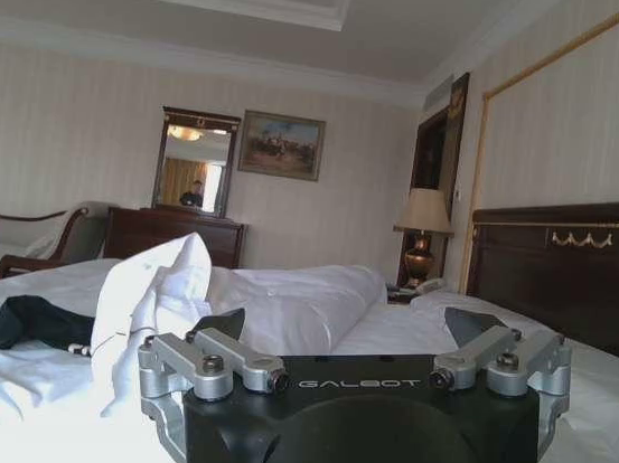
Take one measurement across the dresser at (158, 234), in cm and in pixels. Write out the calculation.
Physical span: about 115.4 cm
Edges: (108, 230), (242, 241)
Apparent span = sqrt((242 - 108)^2 + (241 - 230)^2) = 134 px
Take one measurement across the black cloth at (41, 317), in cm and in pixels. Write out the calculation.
Physical span: about 9.8 cm
Edges: (41, 341), (42, 299)
Apparent span = sqrt((42 - 41)^2 + (341 - 299)^2) = 42 px
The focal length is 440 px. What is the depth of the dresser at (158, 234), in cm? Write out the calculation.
Depth = focal length * physical span / apparent span = 440 * 115.4 / 134 = 378.9 cm
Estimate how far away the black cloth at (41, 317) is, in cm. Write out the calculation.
Depth = focal length * physical span / apparent span = 440 * 9.8 / 42 = 102.7 cm
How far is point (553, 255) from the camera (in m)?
1.942
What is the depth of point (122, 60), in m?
4.283
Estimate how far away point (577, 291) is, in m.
1.765
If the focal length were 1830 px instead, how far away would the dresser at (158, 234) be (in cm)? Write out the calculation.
Depth = focal length * physical span / apparent span = 1830 * 115.4 / 134 = 1576.0 cm
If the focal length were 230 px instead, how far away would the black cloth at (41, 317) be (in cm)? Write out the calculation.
Depth = focal length * physical span / apparent span = 230 * 9.8 / 42 = 53.7 cm
